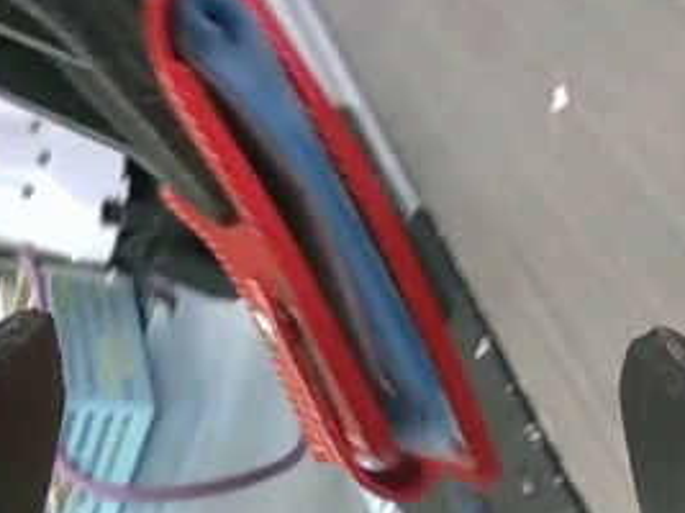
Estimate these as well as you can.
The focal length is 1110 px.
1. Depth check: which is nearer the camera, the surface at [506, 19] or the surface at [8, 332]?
surface at [8, 332]
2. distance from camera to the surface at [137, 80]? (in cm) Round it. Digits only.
19
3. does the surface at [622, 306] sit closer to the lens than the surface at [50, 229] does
Yep.
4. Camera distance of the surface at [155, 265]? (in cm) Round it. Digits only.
54
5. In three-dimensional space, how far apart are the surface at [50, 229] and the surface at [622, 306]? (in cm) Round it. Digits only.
27
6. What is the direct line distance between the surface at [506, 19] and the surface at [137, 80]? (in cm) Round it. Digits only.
37
